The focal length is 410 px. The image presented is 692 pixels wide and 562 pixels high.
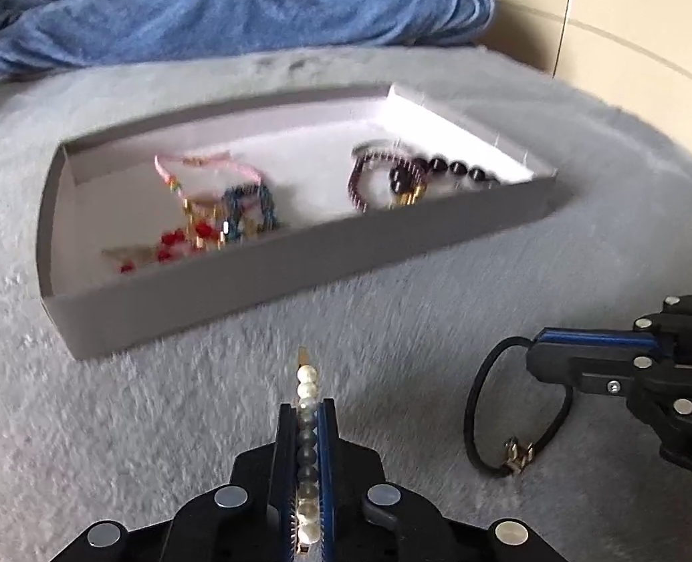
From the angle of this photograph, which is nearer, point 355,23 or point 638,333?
point 638,333

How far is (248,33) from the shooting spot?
0.758 metres

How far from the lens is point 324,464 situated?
8.7 centimetres

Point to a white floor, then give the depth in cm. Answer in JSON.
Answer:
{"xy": [398, 353], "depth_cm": 16.2}

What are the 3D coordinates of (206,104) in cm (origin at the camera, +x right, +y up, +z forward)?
(-10.2, 13.6, 28.1)

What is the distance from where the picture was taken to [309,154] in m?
0.294

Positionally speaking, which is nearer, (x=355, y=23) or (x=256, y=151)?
(x=256, y=151)

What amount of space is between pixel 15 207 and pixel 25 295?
0.120 meters

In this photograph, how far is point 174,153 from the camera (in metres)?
0.284

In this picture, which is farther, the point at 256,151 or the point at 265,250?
the point at 256,151

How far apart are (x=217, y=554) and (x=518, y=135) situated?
458 millimetres

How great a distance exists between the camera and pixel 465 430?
0.136 meters

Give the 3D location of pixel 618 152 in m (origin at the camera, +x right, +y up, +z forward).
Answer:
(0.362, 0.176, 0.440)

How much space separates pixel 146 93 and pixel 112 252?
35.1 centimetres

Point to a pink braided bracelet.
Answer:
(202, 168)

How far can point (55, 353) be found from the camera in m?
0.142

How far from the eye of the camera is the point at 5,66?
0.546 meters

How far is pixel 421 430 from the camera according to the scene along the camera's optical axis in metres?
0.135

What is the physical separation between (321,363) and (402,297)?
0.174 ft
